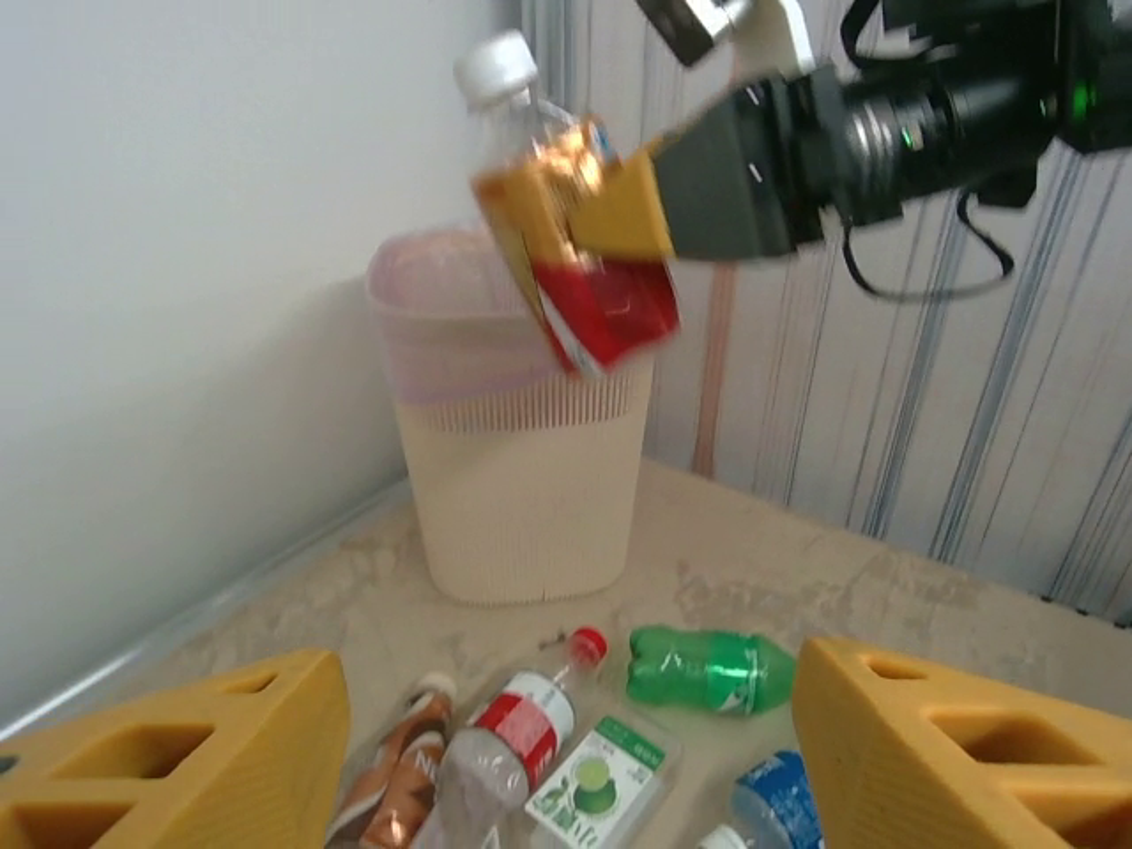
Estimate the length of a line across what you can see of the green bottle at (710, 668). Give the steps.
Real size: about 5.8 cm
Opposite edges: (707, 710), (714, 633)
Apparent size = sqrt((714 - 707)^2 + (710 - 633)^2) = 77 px
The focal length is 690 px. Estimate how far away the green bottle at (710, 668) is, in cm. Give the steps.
Depth = focal length * real size / apparent size = 690 * 5.8 / 77 = 52.0 cm
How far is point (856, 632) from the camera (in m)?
0.624
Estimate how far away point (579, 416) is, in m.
0.533
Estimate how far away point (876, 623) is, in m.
0.633
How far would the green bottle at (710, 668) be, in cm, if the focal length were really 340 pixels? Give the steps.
Depth = focal length * real size / apparent size = 340 * 5.8 / 77 = 25.6 cm
